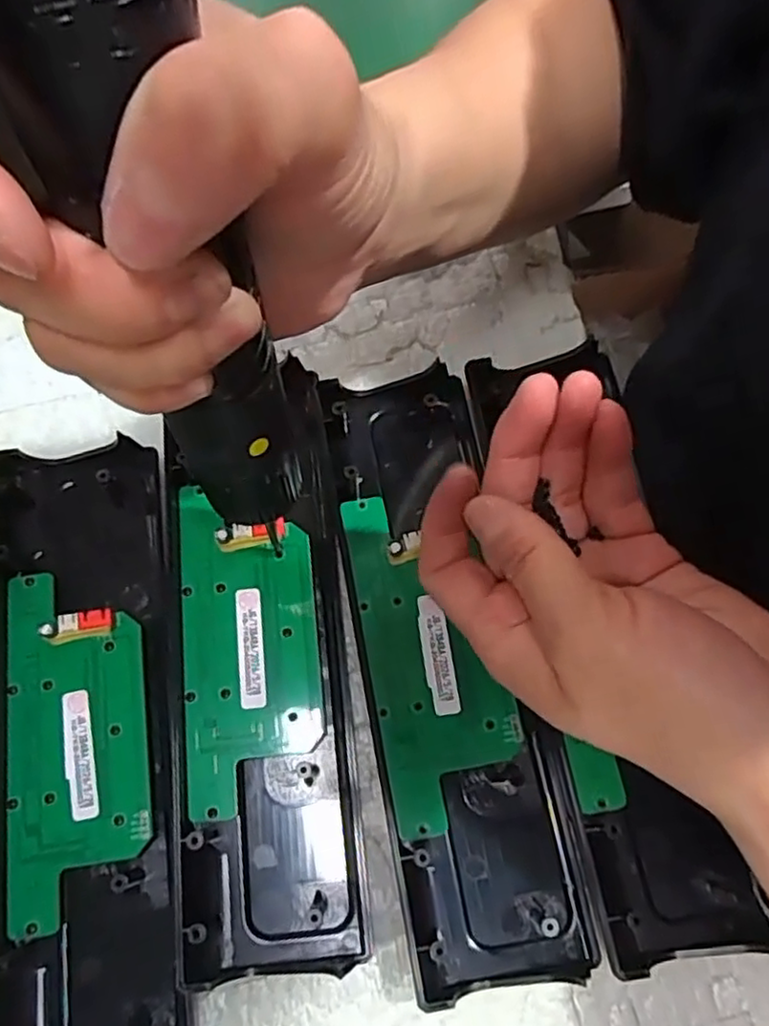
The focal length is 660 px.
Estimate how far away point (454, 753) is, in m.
0.26
